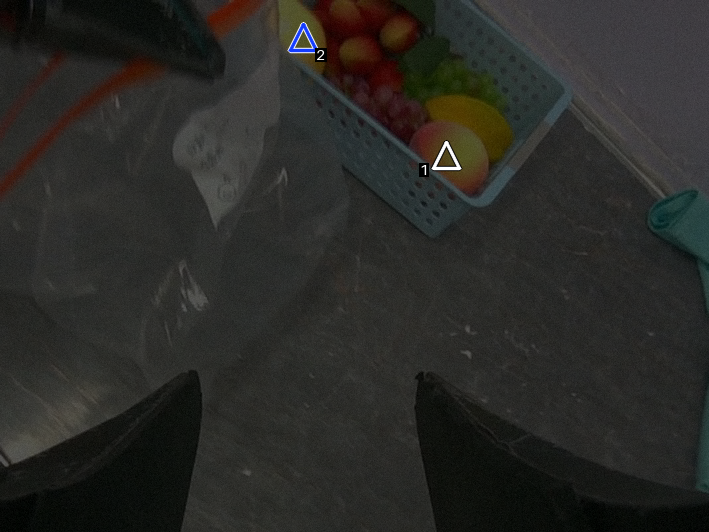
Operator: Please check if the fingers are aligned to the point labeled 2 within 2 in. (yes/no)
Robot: No.
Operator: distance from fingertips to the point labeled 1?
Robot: 15 in.
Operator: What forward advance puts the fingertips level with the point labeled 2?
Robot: 17 in.
